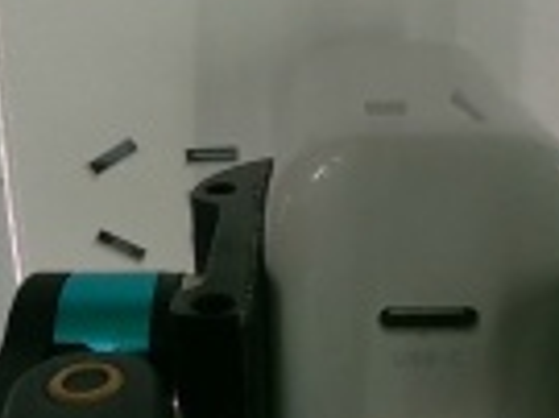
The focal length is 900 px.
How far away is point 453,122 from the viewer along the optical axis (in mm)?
80

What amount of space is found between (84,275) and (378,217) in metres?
0.030

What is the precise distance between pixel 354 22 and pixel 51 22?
0.137 ft

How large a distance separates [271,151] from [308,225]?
5.1cm

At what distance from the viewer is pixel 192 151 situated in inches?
5.13

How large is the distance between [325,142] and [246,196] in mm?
20

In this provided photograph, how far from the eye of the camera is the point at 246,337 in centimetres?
7.8

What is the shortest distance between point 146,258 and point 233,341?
0.061 m

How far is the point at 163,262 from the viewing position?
135mm

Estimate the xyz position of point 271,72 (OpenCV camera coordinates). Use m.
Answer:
(-0.001, -0.019, 0.127)

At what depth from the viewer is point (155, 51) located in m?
0.126

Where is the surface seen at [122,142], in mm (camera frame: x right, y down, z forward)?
(-22, -10, 130)

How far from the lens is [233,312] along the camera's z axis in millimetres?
77

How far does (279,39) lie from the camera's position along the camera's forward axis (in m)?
0.126

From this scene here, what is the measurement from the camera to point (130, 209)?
5.22 inches

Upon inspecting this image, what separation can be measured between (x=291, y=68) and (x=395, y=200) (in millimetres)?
52

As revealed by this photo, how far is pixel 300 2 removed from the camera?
0.409 ft

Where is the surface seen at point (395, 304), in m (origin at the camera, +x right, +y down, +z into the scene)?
(0.011, 0.009, 0.083)
